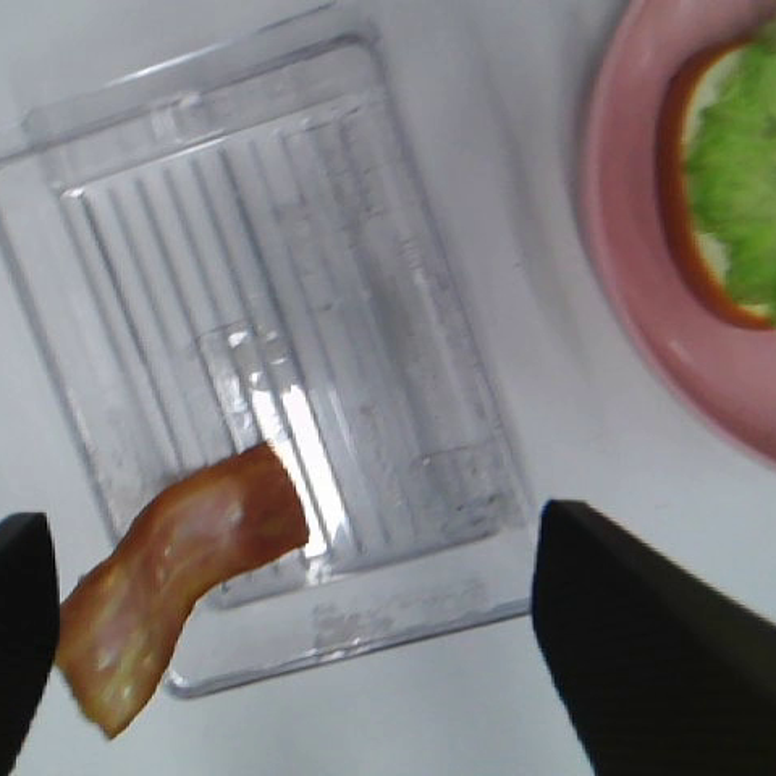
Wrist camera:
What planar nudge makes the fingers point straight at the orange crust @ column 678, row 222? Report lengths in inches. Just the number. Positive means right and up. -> [5.1, 0.7]
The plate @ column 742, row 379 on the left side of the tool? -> no
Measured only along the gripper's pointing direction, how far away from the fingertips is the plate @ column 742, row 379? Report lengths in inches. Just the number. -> 6.1
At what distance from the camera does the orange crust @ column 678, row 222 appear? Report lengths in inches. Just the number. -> 10.5
